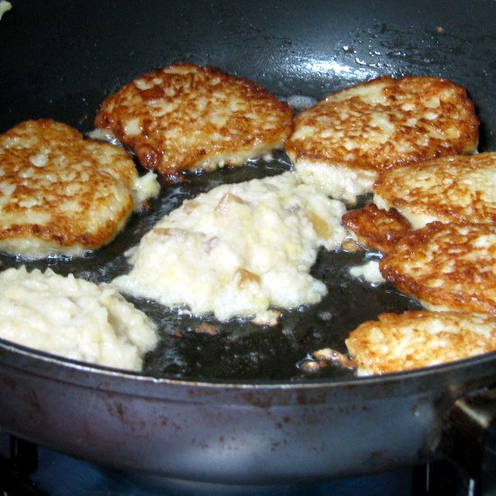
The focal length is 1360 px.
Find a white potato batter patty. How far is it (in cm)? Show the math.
Position in the image: (238, 249)
Opposite edges: (115, 283), (340, 221)
Apparent size = sqrt((340 - 115)^2 + (283 - 221)^2) = 233 px
Physical size ≈ 8.1 cm
Depth = focal length * physical size / apparent size = 1360 * 8.1 / 233 = 47.3 cm
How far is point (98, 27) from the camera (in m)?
0.56
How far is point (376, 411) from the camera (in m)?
0.35
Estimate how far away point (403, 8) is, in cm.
55.7
